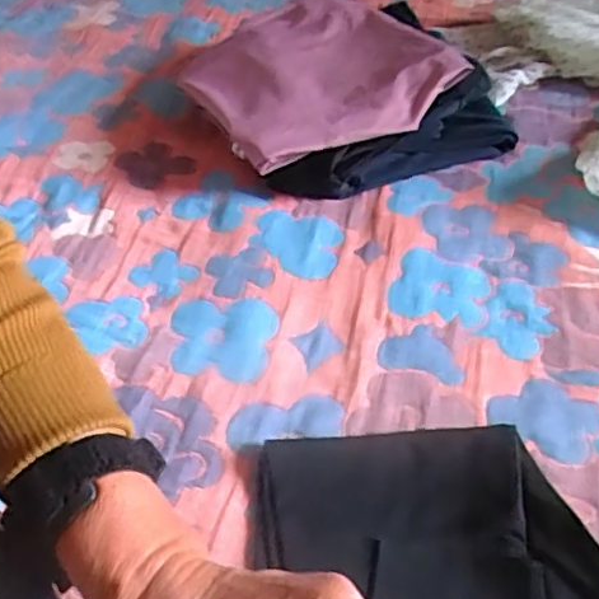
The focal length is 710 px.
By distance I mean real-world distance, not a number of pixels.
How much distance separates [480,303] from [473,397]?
0.104m

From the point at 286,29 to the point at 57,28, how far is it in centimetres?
39.2

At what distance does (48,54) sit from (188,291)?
1.745ft

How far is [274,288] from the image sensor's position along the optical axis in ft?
2.106

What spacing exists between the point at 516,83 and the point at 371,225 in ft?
0.971

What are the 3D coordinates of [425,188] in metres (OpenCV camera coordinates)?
(0.128, -0.113, 0.731)

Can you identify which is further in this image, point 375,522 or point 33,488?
point 375,522

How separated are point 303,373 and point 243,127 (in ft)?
0.872

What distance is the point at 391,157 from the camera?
0.739m

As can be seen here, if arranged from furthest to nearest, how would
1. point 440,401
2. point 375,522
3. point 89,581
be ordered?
point 440,401 > point 375,522 > point 89,581

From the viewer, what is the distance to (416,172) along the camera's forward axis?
748 millimetres

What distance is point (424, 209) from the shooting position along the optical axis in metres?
0.708

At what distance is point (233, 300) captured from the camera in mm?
625

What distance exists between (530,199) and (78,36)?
26.72 inches

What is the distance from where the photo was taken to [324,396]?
1.816 feet

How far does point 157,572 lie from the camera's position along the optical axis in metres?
0.287

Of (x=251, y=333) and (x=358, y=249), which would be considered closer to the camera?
(x=251, y=333)

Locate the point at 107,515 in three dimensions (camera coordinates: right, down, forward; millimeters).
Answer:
(-80, 90, 293)

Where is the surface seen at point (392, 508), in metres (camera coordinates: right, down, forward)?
(0.061, 0.137, 0.476)

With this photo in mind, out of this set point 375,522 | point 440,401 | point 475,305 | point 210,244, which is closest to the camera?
point 375,522

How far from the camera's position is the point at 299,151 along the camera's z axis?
27.07 inches

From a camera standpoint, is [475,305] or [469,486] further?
[475,305]

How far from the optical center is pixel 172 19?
1.033 meters
